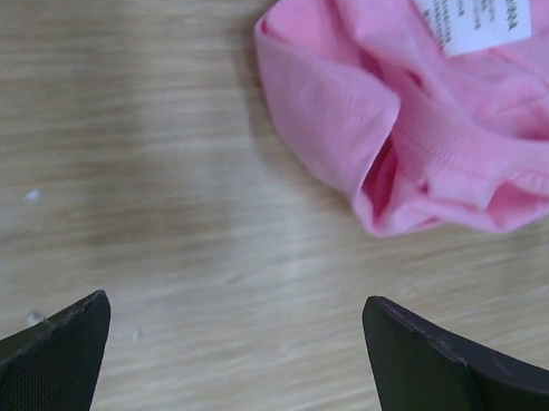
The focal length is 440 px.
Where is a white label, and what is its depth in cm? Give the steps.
Location: (470, 17)
Endpoints: (425, 19), (530, 19)
Size in pixels = 530 - 425 = 105 px
True size ≈ 4.1 cm
Depth = focal length × true size / size in pixels = 440 × 4.1 / 105 = 17.2 cm
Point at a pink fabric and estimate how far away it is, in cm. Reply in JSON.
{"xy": [429, 138], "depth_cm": 16.9}
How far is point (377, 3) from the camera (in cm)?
17.6
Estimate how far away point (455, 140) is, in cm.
16.6
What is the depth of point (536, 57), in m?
0.189
